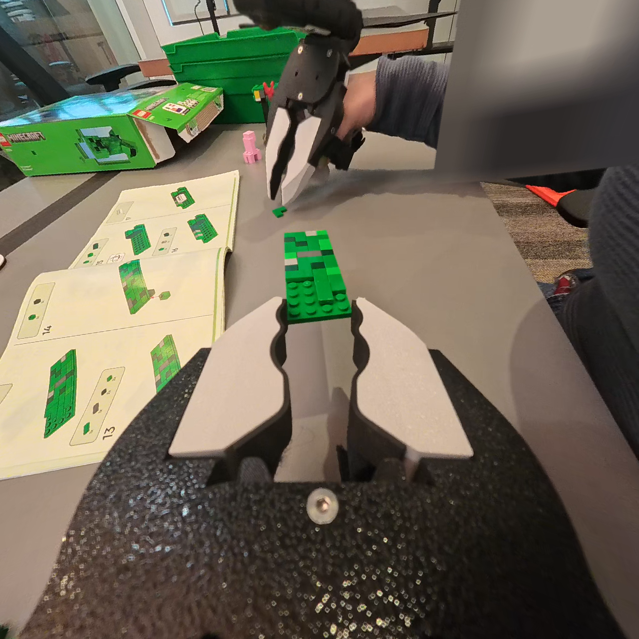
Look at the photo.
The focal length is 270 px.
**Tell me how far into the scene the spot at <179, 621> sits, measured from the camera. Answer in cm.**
3.8

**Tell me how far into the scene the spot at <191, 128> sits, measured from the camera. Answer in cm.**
44.4

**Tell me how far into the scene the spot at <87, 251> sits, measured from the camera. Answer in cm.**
30.8

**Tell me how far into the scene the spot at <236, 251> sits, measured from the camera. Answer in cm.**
28.6

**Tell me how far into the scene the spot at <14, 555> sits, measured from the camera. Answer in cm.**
13.5

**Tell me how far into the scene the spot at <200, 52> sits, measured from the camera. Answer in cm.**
50.6

